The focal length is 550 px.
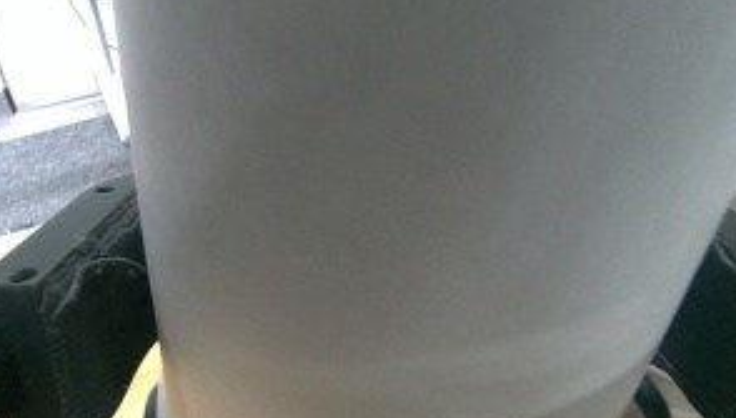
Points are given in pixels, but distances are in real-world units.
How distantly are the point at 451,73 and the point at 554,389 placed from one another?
0.041 m

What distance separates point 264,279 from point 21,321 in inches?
1.33

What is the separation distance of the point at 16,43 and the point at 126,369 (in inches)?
83.89

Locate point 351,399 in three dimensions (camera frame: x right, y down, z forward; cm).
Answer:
(-0.2, 2.1, 6.1)

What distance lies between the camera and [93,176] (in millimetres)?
1311

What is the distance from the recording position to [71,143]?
140.7 cm

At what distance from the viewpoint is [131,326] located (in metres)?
0.080

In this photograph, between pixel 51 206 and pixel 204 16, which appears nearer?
pixel 204 16

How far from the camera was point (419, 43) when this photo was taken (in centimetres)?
4.1

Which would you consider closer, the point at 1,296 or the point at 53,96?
the point at 1,296

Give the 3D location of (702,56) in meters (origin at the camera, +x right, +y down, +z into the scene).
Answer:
(0.028, -0.013, 0.045)

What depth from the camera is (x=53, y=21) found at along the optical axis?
191.2 centimetres

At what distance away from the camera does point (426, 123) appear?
45 millimetres

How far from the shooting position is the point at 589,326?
0.196ft

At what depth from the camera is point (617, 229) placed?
2.09 inches

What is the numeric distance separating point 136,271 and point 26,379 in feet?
0.064

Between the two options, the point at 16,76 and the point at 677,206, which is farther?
the point at 16,76

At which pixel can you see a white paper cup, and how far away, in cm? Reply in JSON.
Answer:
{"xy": [451, 183], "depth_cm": 4.7}
